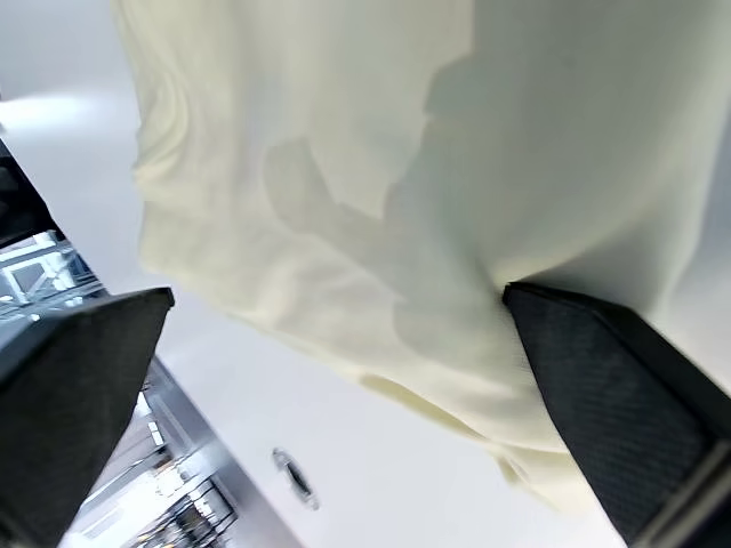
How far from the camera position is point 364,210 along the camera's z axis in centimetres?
9.3

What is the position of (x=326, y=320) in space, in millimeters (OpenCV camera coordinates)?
(-14, 11, 126)

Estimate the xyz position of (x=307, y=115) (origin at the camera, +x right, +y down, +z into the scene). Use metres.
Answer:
(-0.015, -0.045, 0.089)

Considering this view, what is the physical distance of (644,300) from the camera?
72 millimetres

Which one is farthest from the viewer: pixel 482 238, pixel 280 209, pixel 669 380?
pixel 280 209

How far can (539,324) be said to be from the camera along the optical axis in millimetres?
74

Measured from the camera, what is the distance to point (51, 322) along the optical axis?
62mm

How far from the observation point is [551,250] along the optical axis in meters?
0.082

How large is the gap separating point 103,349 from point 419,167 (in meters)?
0.083

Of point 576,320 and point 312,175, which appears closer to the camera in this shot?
point 576,320

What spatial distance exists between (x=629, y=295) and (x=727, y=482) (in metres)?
0.043

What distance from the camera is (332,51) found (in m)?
0.090

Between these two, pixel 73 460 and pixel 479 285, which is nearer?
pixel 73 460

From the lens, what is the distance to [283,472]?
32.9 centimetres

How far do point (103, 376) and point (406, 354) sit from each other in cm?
7.4

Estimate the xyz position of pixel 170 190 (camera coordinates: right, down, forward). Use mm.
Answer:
(-98, -51, 176)

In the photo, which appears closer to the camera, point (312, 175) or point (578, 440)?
point (578, 440)

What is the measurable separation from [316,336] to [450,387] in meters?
0.056

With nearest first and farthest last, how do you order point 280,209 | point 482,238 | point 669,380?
point 669,380 < point 482,238 < point 280,209

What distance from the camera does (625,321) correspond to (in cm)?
5.9

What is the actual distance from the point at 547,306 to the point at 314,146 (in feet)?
0.229

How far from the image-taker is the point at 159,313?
9.1cm

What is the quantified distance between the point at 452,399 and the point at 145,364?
0.082 metres
